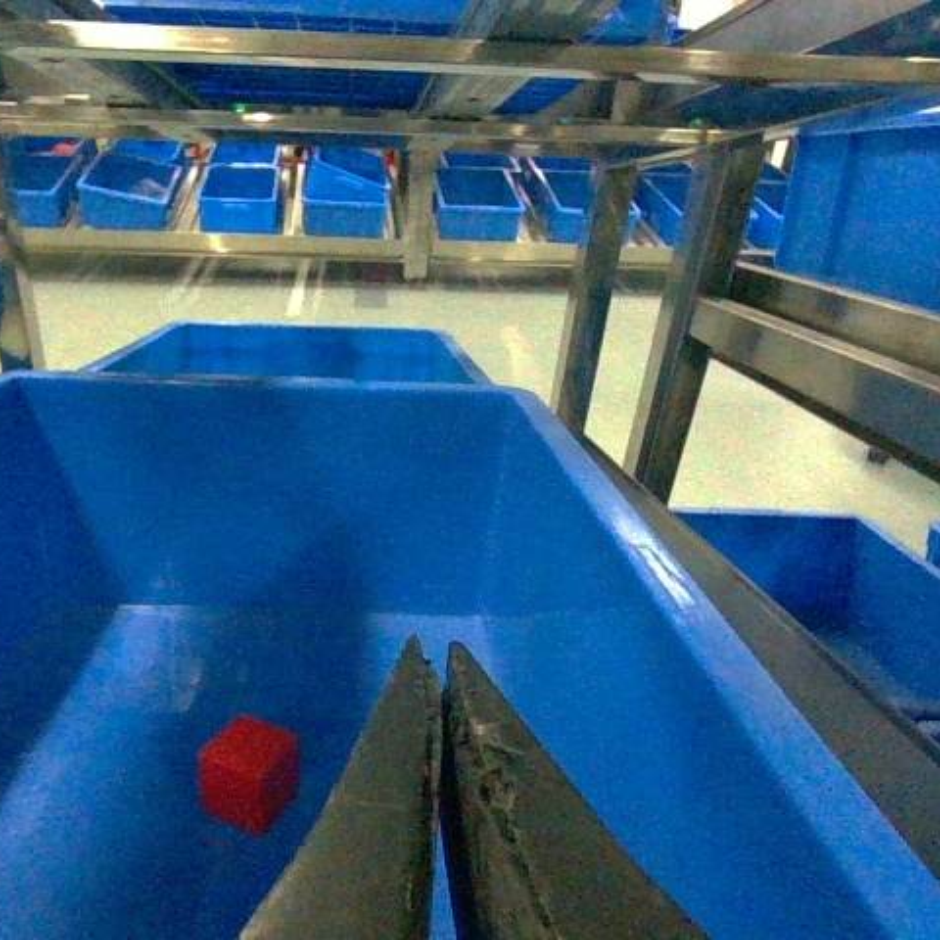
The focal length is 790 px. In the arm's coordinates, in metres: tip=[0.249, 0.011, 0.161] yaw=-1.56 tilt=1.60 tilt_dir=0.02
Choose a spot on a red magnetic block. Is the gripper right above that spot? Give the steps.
Red magnetic block: pixel (249, 764)
Spot straight below the gripper: below the picture
Error right in the picture: about -0.062 m
Error up in the picture: about 0.182 m
Picture right, in the arm's axes = (cos(yaw), sin(yaw)) = (cos(-1.56), sin(-1.56)) = (0.011, -1.000)
Picture up, in the arm's axes = (-sin(yaw), cos(yaw)) = (1.000, 0.011)
Move = error right * picture right + error up * picture up = -0.062 * (0.011, -1.000) + 0.182 * (1.000, 0.011) = (0.181, 0.064) m
Target = tip + move = (0.249, 0.011) + (0.181, 0.064) = (0.430, 0.075) m
Length of the move = sqrt(0.181^2 + 0.064^2) = 0.192 m
Lined up (within 0.02 m)? 0.192 >= 0.02, so no
